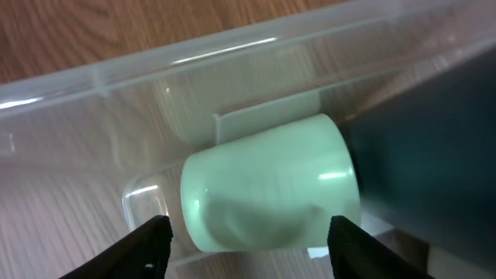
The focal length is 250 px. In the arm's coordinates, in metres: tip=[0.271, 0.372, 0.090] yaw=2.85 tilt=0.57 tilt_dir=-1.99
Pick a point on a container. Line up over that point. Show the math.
Container: pixel (107, 121)
Spot straight below the gripper: (240, 217)
Gap right in the image ≈ -0.100 m
Gap up in the image ≈ 0.061 m
Image right, in the arm's axes = (cos(yaw), sin(yaw)) = (cos(2.85), sin(2.85)) = (-0.958, 0.287)
Image up, in the arm's axes = (-sin(yaw), cos(yaw)) = (-0.287, -0.958)
Move = gap right × image right + gap up × image up = -0.100 × (-0.958, 0.287) + 0.061 × (-0.287, -0.958) = (0.078, -0.087) m
New position = tip + move = (0.271, 0.372) + (0.078, -0.087) = (0.349, 0.285) m
Length of the move = √(0.078² + (-0.087)²) = 0.117 m
Already lined up (within 0.02 m)? 0.117 ≥ 0.02, so no
